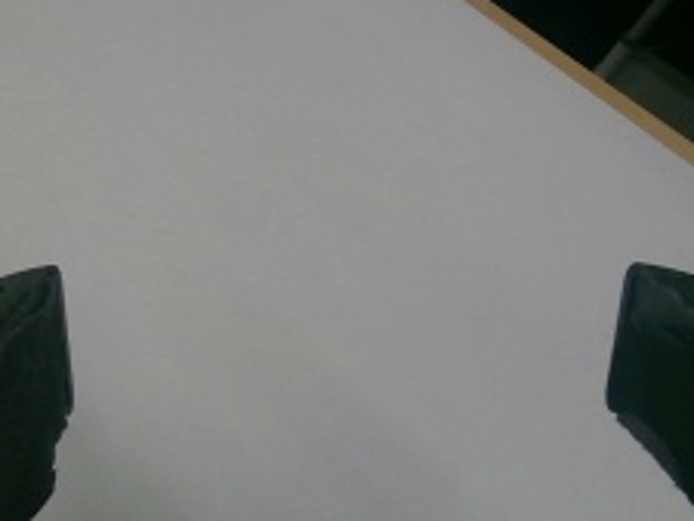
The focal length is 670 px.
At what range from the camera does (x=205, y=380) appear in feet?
0.548

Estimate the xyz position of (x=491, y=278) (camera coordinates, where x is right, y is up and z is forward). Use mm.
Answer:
(52, -7, 248)

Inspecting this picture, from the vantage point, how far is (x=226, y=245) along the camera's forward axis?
202mm

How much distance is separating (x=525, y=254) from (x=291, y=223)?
100mm

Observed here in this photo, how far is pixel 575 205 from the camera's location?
1.028 ft

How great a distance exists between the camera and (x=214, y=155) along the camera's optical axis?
8.95 inches

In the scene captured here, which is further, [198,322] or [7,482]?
[198,322]

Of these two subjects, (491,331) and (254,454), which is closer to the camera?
(254,454)

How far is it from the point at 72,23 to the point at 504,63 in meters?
0.247

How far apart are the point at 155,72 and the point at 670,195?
0.884ft

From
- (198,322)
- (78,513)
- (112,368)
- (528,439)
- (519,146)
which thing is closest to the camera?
(78,513)

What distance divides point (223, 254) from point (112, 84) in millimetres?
82

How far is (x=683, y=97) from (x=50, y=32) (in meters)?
1.648

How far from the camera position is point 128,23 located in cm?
26.0

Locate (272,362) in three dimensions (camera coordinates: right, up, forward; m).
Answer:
(-0.020, -0.027, 0.180)

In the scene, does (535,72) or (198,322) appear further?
(535,72)

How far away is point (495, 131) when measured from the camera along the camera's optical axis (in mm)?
331

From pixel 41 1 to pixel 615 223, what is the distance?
26.2 centimetres

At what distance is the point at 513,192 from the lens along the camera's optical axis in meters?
0.297

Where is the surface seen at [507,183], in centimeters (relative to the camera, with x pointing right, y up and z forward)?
(6.9, 3.4, 30.1)

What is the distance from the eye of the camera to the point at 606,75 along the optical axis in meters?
1.616

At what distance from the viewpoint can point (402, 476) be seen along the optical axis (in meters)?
0.175

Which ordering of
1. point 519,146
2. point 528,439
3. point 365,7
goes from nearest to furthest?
point 528,439
point 519,146
point 365,7
